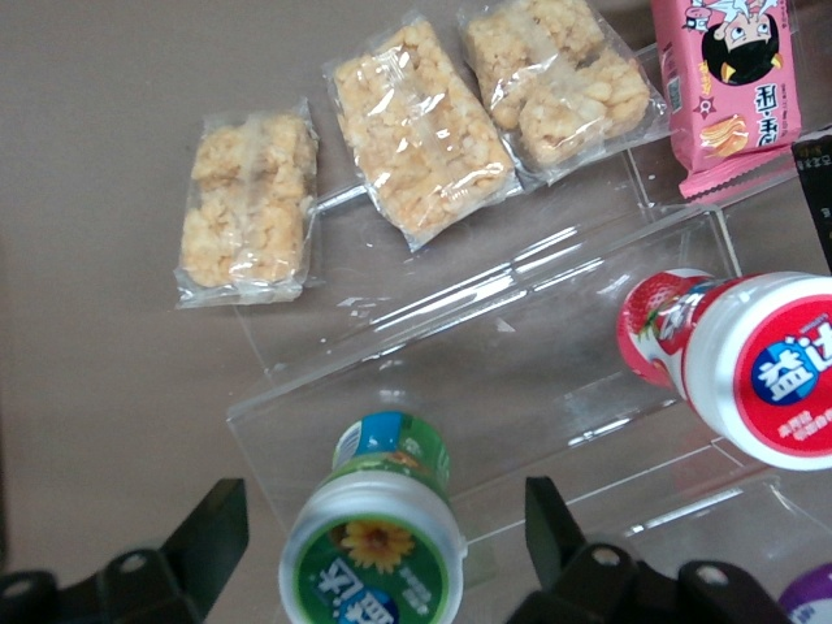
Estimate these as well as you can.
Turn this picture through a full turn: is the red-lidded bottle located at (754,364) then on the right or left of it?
Right.
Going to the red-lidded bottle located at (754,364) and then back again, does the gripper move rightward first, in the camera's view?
Yes.
